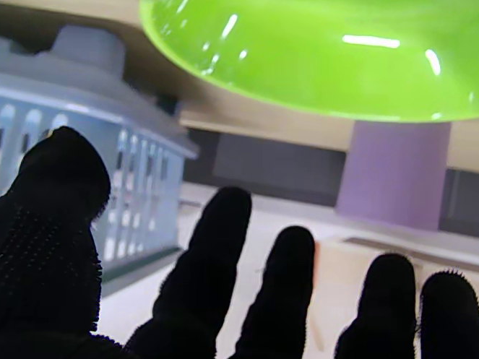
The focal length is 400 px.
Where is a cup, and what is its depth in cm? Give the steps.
Pixel: (395, 174)
Edge pixels: (345, 163), (444, 177)
Span in pixels = √((444 − 345)² + (177 − 163)²) = 100 px
True span ≈ 6.7 cm
Depth = focal length × true span / span in pixels = 400 × 6.7 / 100 = 26.8 cm
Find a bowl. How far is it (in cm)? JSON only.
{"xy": [368, 36], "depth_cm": 19.3}
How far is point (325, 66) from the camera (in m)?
0.20
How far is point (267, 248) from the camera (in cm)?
66.0
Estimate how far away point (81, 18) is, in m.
0.28
